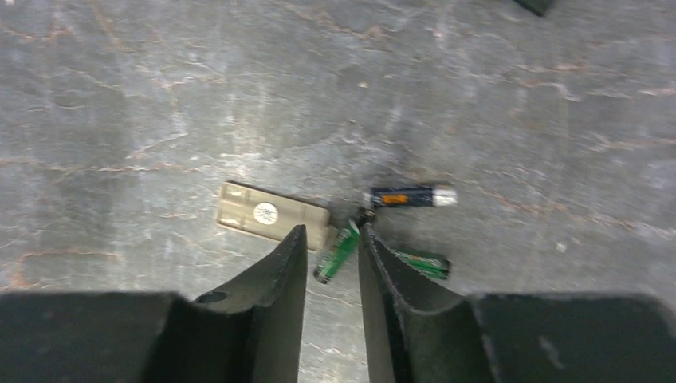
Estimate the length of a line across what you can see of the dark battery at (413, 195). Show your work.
True size ~ 4.2 cm
Edges: (363, 198), (456, 194)
Size in the image = sqrt((456 - 363)**2 + (198 - 194)**2) = 93 px
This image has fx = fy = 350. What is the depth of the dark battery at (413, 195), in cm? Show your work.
Distance from the camera = focal length * true size / size in the image = 350 * 4.2 / 93 = 15.8 cm
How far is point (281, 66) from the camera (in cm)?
15.9
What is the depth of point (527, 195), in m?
0.16
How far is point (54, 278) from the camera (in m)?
0.20
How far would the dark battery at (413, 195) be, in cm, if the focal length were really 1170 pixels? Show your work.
Distance from the camera = focal length * true size / size in the image = 1170 * 4.2 / 93 = 52.8 cm
